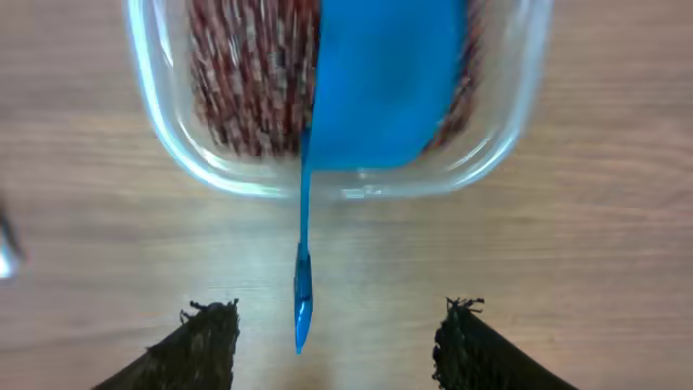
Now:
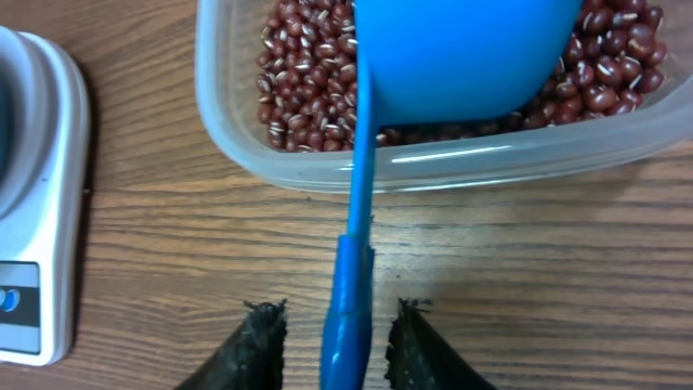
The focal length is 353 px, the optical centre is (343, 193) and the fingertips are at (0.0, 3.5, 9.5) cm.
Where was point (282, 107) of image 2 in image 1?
[218, 112]
